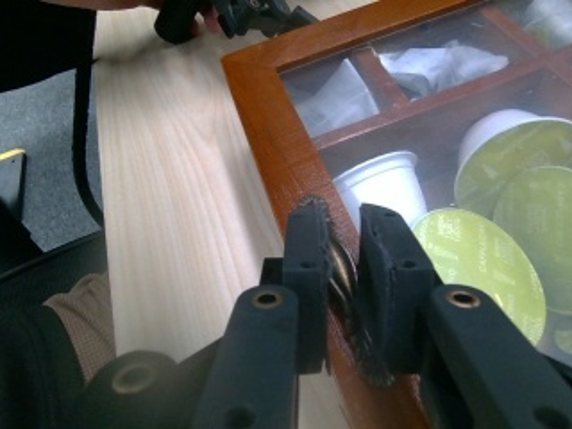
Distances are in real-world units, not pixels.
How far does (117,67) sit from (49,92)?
5.100ft

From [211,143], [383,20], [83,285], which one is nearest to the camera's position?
[383,20]

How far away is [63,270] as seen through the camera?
0.394 metres

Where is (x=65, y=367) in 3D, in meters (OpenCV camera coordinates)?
(-0.147, 0.102, 0.266)

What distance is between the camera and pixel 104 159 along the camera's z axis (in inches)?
10.43

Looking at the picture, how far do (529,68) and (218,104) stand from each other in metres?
0.187

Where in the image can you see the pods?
(544, 235)

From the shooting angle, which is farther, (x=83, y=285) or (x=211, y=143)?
(x=83, y=285)

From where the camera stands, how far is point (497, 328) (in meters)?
0.061

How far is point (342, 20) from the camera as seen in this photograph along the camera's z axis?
0.616ft

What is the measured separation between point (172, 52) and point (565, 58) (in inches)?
10.69

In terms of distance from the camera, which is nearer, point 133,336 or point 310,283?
point 310,283

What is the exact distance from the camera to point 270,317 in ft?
0.219

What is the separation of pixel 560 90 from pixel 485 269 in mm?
93

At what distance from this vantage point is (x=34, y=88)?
1.636 metres

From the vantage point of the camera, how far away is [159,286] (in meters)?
0.205

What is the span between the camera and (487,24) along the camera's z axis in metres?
0.177

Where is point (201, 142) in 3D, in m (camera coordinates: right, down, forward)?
(-0.054, -0.047, 0.254)
